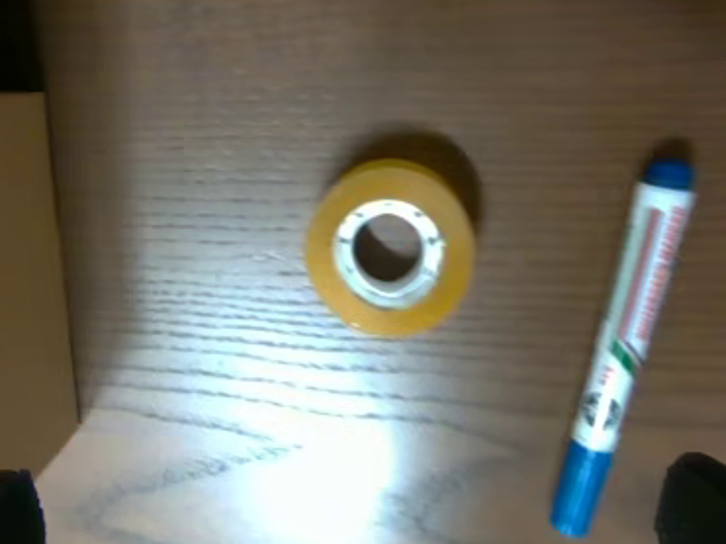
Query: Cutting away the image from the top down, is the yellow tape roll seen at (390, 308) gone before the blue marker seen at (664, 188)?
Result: no
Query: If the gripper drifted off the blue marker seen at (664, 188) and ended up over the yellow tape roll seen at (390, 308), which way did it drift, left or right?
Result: left
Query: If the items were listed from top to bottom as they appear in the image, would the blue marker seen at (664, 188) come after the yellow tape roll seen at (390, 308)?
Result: no
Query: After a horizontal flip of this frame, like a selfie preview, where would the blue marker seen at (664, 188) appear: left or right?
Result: left
